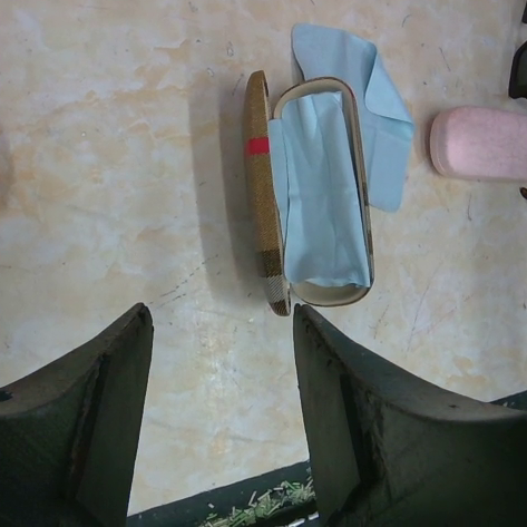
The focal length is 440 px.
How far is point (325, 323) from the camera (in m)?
0.124
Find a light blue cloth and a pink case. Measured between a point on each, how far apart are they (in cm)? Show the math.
Light blue cloth: at (324, 50), depth ≈ 34.8 cm
Pink case: at (478, 143), depth ≈ 36.9 cm
Gap in the image plane ≈ 15.3 cm
Depth gap = 36.9 − 34.8 = 2.1 cm
Straight-line distance = √(gap in the image plane² + depth gap²) = √(15.3² + 2.1²) = 15.4 cm
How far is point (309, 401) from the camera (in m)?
0.121
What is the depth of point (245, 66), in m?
0.320
